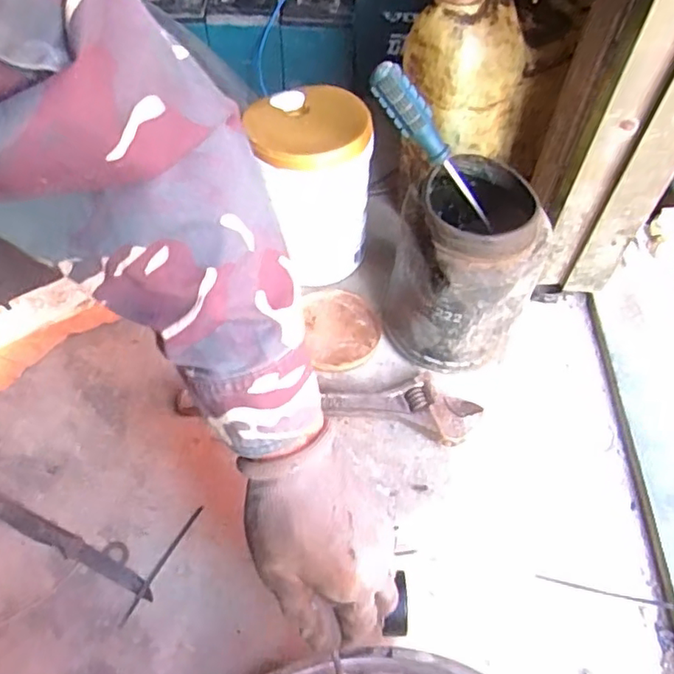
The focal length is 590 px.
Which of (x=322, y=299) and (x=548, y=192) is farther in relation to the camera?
(x=322, y=299)

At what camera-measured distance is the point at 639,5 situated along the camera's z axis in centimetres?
40.6

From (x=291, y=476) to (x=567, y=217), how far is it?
14.35 inches

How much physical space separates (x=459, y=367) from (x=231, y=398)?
0.29 metres

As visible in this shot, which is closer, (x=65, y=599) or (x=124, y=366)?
(x=65, y=599)

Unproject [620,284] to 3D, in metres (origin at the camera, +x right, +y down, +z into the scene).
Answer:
(0.307, -0.057, 0.637)

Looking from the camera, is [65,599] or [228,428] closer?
[228,428]

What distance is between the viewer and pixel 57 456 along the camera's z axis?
0.55m

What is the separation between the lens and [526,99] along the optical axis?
601 mm

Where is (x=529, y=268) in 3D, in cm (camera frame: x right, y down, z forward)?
(16.4, -5.9, 49.9)

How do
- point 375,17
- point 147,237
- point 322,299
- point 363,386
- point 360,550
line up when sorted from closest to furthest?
point 147,237
point 360,550
point 363,386
point 322,299
point 375,17

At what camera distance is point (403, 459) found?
1.789 feet

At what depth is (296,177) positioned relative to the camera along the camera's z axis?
0.55 metres

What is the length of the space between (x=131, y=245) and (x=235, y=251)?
54 millimetres

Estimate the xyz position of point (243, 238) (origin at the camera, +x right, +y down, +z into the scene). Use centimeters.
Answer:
(-5.1, -5.4, 32.0)

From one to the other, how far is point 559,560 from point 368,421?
202 mm

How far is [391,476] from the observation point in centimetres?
53.4

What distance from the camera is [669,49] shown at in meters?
0.41

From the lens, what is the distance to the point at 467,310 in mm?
504

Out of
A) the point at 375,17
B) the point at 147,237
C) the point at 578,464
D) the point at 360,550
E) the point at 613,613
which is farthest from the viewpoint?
the point at 375,17

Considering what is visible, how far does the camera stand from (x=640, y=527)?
50.0 cm

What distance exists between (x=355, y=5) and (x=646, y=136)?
479 millimetres

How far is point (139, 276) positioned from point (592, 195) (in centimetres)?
40.1
